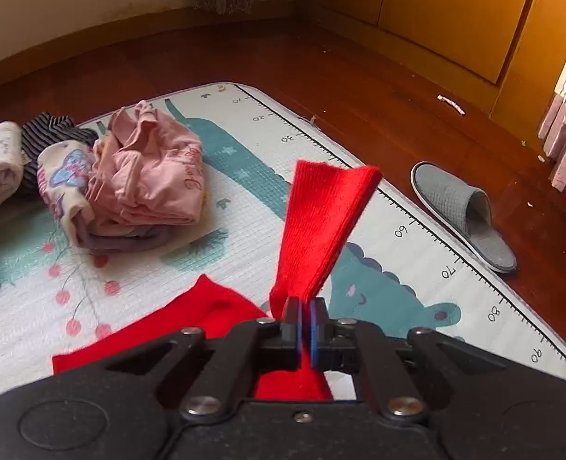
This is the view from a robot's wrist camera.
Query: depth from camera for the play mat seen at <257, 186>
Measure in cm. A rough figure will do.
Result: 58 centimetres.
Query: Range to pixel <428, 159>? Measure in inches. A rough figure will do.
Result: 28 inches.
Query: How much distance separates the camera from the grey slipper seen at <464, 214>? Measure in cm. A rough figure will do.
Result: 52 centimetres.
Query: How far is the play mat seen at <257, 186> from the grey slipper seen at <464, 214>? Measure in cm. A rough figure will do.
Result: 35 centimetres.
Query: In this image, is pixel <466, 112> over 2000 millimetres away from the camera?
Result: No.
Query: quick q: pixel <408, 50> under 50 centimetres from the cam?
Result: No.
